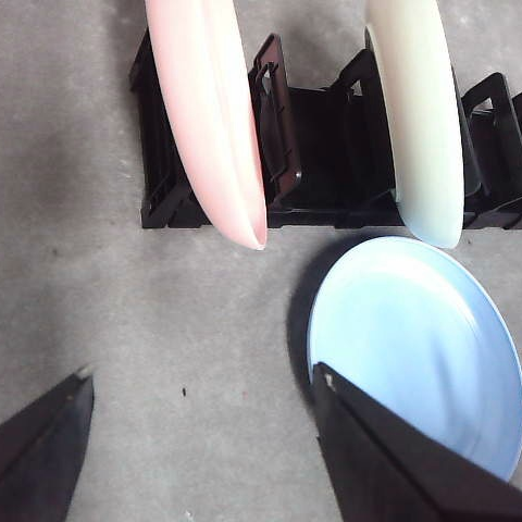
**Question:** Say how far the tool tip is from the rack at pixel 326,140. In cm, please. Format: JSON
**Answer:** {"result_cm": 32.7}

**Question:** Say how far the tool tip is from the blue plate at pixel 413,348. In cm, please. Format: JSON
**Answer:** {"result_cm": 32.2}

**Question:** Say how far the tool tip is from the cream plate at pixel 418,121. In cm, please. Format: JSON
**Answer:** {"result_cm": 22.0}

